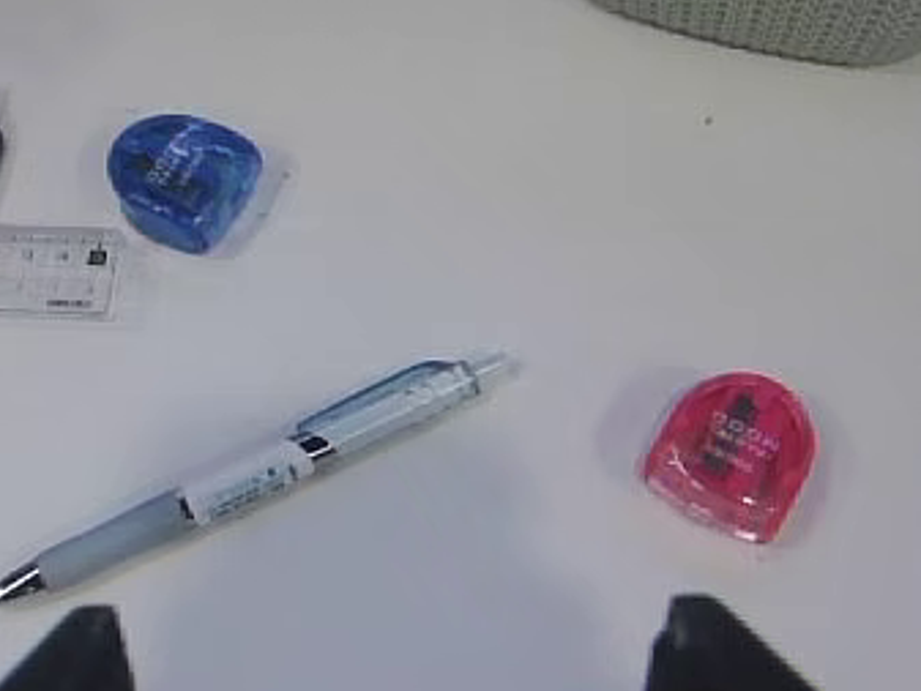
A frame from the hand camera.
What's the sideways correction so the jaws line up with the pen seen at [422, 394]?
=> Right by 0.015 m
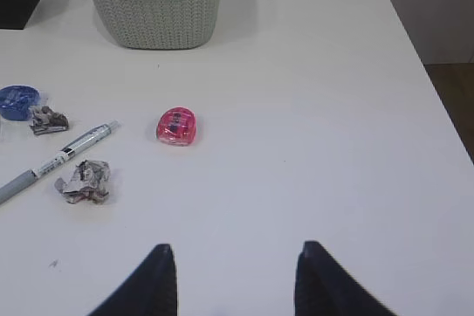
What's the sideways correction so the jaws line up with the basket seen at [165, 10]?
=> Left by 0.068 m
